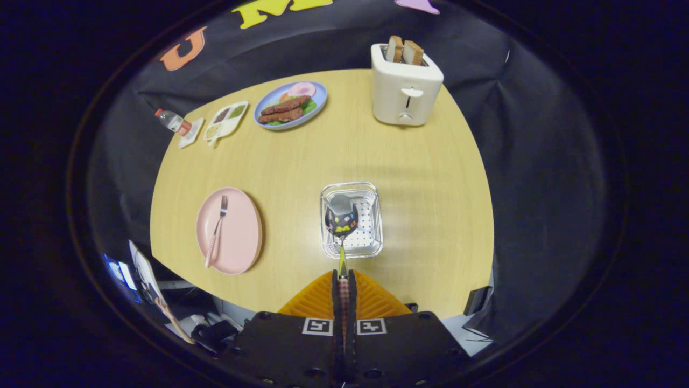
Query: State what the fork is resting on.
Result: The fork is resting on a pink plate.
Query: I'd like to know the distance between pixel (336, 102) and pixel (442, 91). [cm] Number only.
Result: 33.0
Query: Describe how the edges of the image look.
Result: The edges are dark and rounded off, as with a fisheye lens.
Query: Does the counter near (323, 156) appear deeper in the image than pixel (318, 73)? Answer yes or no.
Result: No
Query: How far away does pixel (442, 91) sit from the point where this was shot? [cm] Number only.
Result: 36.9
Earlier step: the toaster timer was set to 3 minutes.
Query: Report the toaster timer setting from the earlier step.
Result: 3 minutes
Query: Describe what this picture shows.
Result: A gripper reaches over a light wooden table set with a toaster holding bread, a foil tray, a pink plate with a fork, a plate of food and a divided sauce dish.
